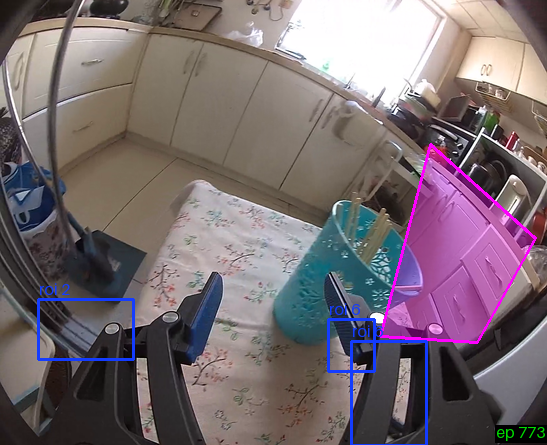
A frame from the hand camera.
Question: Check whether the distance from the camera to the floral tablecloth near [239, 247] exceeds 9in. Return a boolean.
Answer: true

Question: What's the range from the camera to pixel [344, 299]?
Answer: The depth is 3.4in.

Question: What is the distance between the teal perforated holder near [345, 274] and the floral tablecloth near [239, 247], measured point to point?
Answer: About 7.7in apart.

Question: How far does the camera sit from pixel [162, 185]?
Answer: Somewhere near 38.9in.

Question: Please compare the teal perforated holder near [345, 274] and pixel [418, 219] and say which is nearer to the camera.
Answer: That would be the teal perforated holder near [345, 274].

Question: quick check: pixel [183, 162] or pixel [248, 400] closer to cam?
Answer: Pixel [248, 400] is nearer.

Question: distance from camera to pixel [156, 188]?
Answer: 37.6in, roughly.

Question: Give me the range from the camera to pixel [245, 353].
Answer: Estimated at 8.1in.

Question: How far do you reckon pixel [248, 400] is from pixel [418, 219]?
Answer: I get 48.9in.

